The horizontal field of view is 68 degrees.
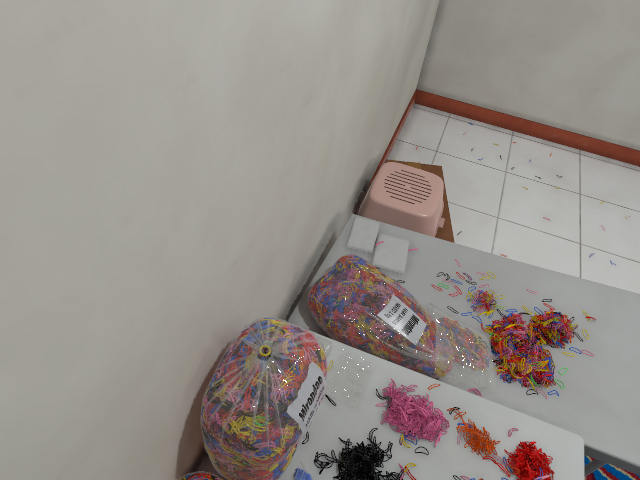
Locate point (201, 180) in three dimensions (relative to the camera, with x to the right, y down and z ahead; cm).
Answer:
(-11.7, -5.9, 46.4)

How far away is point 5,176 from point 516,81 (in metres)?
2.164

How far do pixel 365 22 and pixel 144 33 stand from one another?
657 mm

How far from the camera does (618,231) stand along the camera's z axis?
70.18 inches

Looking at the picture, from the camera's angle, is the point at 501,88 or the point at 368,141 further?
the point at 501,88

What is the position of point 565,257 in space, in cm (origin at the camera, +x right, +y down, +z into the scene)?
(86.7, 6.2, 166.3)

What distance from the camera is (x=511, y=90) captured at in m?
2.076

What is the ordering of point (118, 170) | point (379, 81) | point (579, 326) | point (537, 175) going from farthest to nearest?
point (537, 175) → point (379, 81) → point (579, 326) → point (118, 170)

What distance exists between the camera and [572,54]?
74.58 inches

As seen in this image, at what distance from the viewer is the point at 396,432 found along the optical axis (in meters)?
0.837

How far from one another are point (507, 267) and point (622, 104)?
125.3 centimetres

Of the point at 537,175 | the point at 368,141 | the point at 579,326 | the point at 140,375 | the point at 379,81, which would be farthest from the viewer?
the point at 537,175

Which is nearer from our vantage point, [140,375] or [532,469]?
[140,375]

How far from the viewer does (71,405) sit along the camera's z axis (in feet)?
1.243

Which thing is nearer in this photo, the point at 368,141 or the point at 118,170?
the point at 118,170

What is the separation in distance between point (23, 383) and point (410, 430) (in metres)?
0.677

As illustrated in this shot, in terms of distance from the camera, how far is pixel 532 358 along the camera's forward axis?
100.3 cm

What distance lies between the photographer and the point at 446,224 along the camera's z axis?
153.2cm

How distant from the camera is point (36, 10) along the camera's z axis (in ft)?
0.771

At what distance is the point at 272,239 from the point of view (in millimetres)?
769

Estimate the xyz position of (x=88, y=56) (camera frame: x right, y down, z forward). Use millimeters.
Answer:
(-136, -108, 276)

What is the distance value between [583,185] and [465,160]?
492 millimetres

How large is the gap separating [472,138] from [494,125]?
0.575 feet
